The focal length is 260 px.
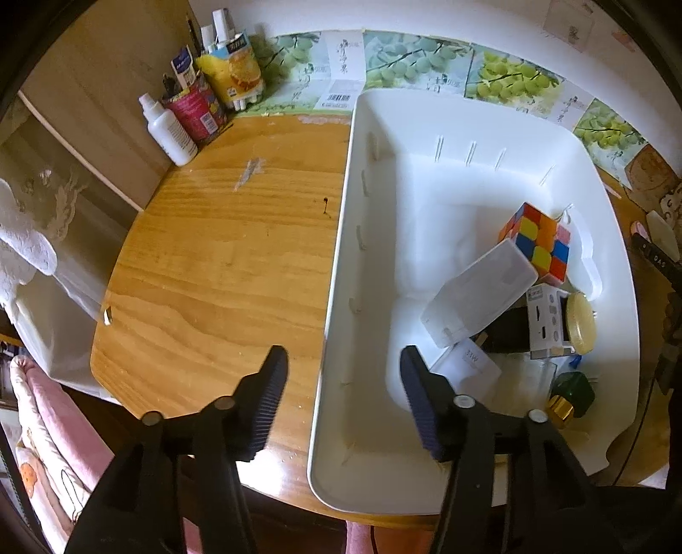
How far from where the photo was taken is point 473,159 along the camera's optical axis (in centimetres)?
25.1

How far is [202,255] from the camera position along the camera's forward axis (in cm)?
26.5

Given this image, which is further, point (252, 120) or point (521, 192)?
point (252, 120)

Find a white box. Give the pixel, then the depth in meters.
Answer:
[546, 318], 0.150 meters

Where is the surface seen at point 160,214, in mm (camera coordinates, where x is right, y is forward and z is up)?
(-259, 298, 101)

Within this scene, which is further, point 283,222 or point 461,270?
point 283,222

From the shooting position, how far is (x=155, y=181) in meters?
0.31

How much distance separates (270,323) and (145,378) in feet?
0.59

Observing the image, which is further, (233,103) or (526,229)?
(233,103)

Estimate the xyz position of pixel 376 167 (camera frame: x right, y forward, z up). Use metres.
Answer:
(0.038, 0.267, 0.131)

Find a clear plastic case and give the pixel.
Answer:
(478, 294)

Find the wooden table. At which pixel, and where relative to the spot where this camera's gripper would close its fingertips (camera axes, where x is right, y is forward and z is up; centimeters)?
(222, 264), offset (-12.7, 12.6, 5.7)

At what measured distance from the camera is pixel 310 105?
326 millimetres

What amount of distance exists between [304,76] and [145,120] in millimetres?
274

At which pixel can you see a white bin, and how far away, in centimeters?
(337, 264), 14.2 centimeters

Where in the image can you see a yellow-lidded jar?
(580, 322)

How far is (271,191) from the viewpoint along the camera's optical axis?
10.97 inches

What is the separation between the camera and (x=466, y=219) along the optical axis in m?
0.24

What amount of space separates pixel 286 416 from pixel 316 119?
36.2 centimetres

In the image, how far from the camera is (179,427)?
67 mm

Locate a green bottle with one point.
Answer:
(571, 394)

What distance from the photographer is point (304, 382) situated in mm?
212

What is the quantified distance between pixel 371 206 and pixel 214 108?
0.30 metres
